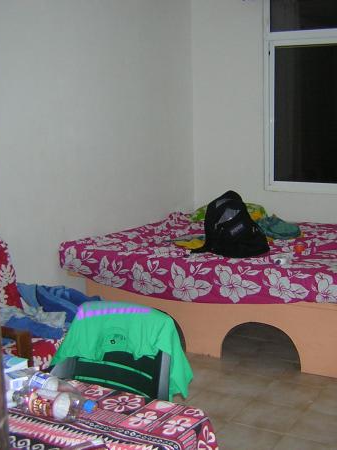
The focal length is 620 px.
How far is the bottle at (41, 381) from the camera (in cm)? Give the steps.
Edge pixels: (6, 380), (74, 386)
Physical span ≈ 19.2 cm
Span in pixels = √((74 - 6)² + (386 - 380)²) = 68 px
Depth = focal length × physical span / span in pixels = 620 × 19.2 / 68 = 175.1 cm
